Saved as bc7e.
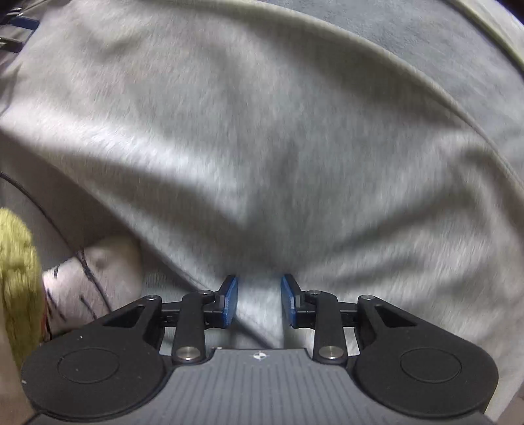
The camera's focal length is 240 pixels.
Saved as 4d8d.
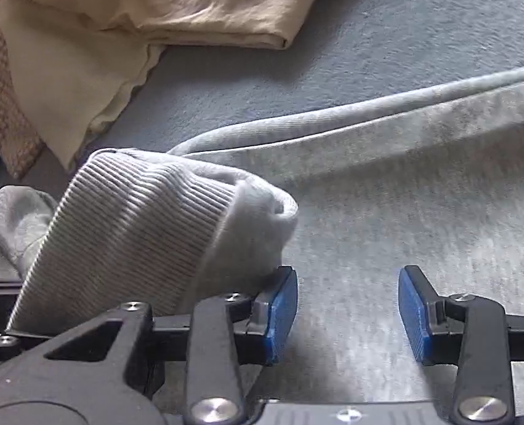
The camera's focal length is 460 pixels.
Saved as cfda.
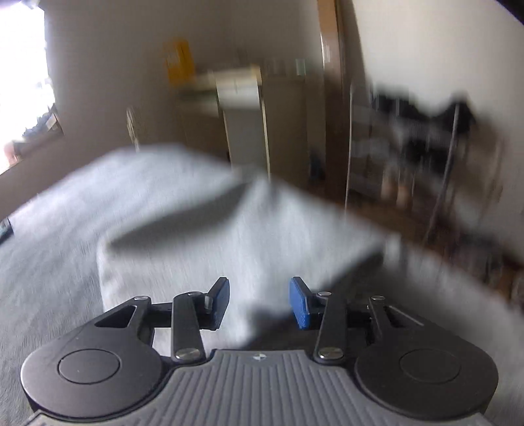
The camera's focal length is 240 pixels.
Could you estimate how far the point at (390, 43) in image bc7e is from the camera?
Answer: ~17.9 centimeters
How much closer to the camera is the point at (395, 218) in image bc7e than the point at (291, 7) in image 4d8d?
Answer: 9.3 centimeters
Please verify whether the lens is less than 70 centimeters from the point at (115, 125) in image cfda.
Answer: no
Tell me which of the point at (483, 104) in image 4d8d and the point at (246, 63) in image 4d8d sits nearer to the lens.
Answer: the point at (483, 104) in image 4d8d
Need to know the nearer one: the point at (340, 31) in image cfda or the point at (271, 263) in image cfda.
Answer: the point at (271, 263) in image cfda
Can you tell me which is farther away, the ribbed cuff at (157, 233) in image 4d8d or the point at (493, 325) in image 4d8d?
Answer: the ribbed cuff at (157, 233) in image 4d8d
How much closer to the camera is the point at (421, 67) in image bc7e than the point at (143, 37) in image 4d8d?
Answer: 24.5 centimeters
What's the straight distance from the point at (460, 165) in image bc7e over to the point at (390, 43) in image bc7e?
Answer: ~14.7 centimeters
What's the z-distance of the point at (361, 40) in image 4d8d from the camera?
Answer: ~25.7 centimeters
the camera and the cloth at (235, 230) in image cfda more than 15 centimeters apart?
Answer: yes
